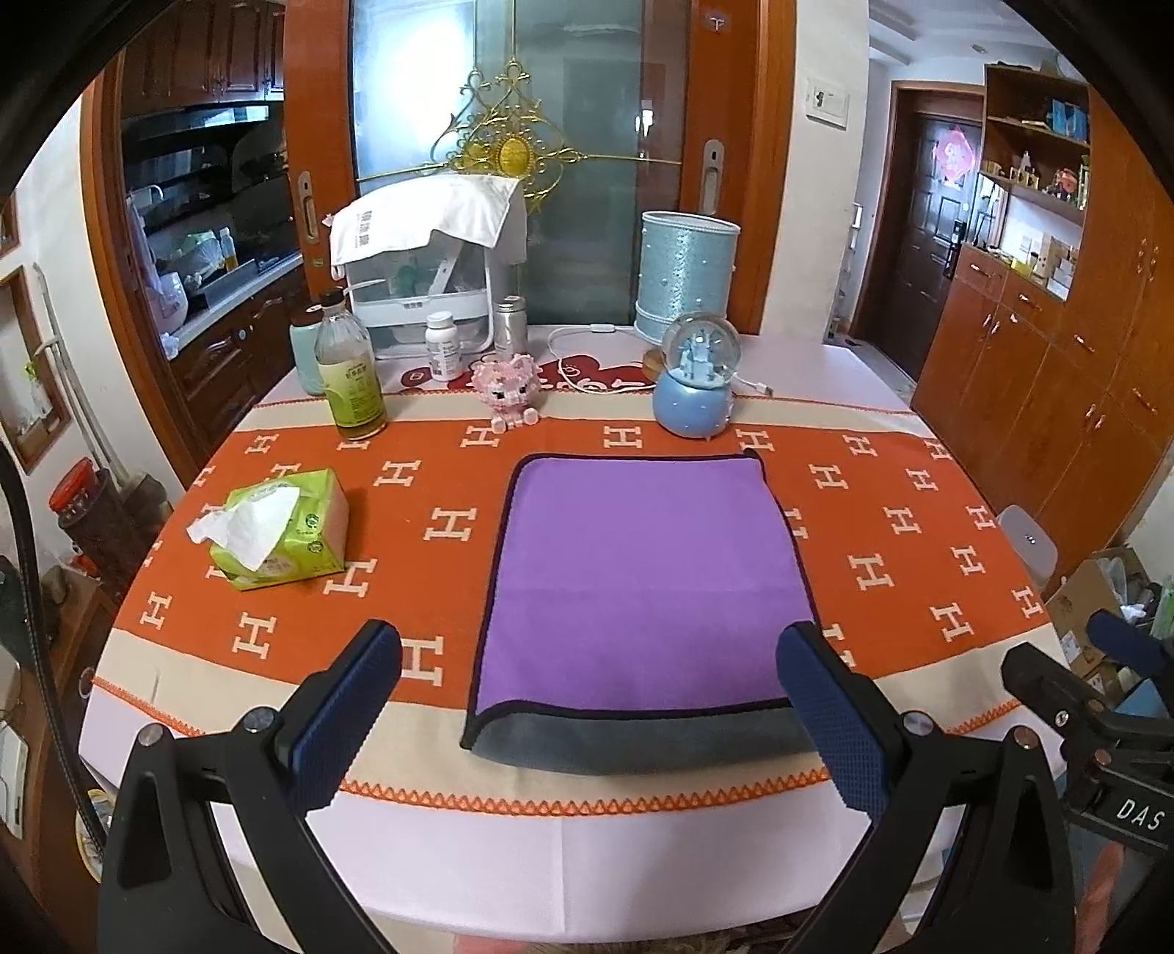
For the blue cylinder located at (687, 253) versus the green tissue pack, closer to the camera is the green tissue pack.
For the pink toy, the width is 75 millimeters.
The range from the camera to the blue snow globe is 497 millimeters.
